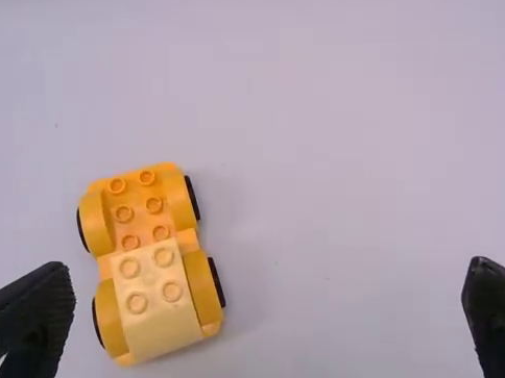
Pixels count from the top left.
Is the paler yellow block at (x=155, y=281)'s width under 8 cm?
Yes.
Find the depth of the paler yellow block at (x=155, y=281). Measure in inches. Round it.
Approximately 7 in.
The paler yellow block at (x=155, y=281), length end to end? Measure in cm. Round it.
Approximately 9 cm.
